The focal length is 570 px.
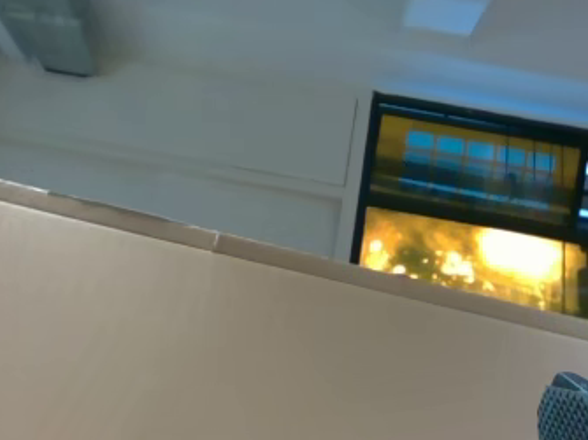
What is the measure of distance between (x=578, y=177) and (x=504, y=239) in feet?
1.542

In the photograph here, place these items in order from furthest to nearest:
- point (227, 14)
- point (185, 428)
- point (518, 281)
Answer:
point (518, 281)
point (227, 14)
point (185, 428)

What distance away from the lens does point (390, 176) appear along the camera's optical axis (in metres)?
2.650

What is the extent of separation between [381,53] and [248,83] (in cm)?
64.0

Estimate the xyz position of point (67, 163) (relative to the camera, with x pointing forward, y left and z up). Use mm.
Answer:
(2556, 1045, 258)

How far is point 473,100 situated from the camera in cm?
260.3

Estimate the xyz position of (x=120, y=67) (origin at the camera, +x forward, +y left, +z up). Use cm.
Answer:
(268.2, 84.1, 73.7)

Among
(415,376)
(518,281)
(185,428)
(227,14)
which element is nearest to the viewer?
(185,428)

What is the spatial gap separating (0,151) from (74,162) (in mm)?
360

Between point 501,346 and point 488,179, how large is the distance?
75.09 inches

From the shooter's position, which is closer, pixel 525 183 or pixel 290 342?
pixel 290 342

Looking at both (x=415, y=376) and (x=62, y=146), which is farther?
(x=62, y=146)

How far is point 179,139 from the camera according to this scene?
259.4cm

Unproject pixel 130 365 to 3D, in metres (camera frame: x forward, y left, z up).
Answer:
(0.814, 0.236, -0.210)

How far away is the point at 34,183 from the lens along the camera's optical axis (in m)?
2.533

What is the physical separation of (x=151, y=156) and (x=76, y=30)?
0.645 metres

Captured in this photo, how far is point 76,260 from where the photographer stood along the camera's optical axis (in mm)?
844

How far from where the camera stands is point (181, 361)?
0.824 meters

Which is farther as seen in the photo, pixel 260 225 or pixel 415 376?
pixel 260 225

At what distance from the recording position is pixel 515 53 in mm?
2356

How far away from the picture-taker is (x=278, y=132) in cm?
261.0

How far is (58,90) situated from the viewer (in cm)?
264.9

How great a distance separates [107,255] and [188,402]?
9.81 inches
